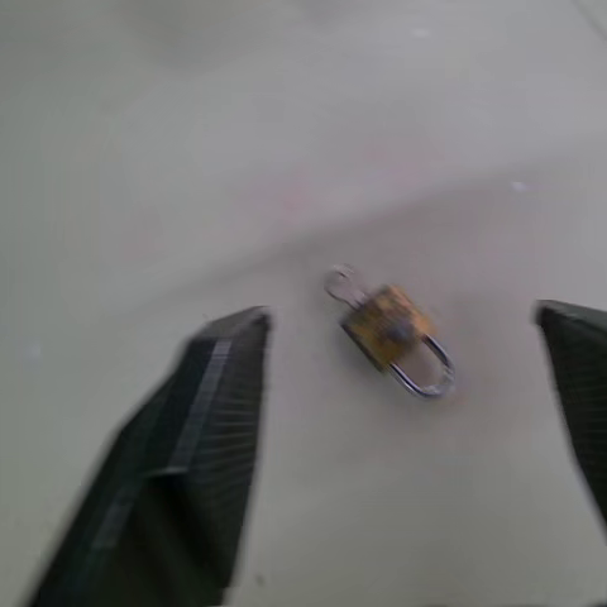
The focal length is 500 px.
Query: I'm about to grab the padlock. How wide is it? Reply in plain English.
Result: Edge to edge, the padlock spans 2.3 cm.
